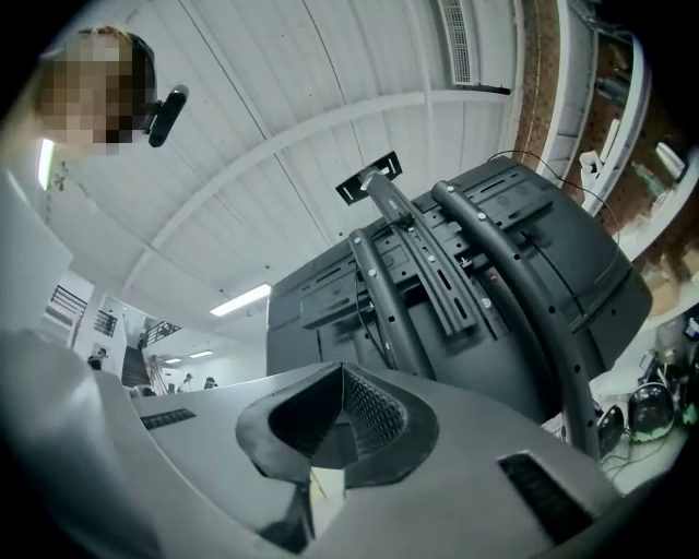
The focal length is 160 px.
Measured point to point, the screen stand @ (x=422, y=257) and the long lamp @ (x=240, y=300) are 2.46 m apart.
The front-to-back separation from the point at (x=489, y=234) back to the screen stand @ (x=422, y=257) is 0.09 m.
Between the point at (x=197, y=226) and the long lamp @ (x=240, y=300), the one lying at greater depth is the long lamp @ (x=240, y=300).
Along the camera's viewing axis, the point at (x=365, y=352) is 0.35 m out.
Measured from the camera, the point at (x=301, y=185) is 1.51 m away.
